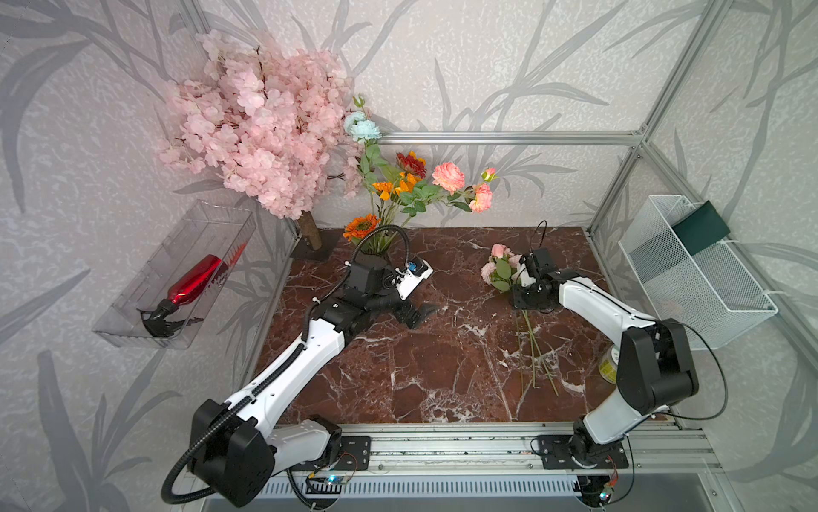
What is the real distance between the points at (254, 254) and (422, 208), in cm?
60.4
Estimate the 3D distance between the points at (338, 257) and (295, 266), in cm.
15.3
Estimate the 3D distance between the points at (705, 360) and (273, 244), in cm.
133.8
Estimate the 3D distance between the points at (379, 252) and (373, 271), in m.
0.336
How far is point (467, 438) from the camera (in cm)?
78.5
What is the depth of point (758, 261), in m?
0.652
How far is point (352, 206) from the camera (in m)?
1.193
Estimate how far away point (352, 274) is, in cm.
59.2
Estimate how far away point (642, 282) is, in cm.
82.3
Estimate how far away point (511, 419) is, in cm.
80.4
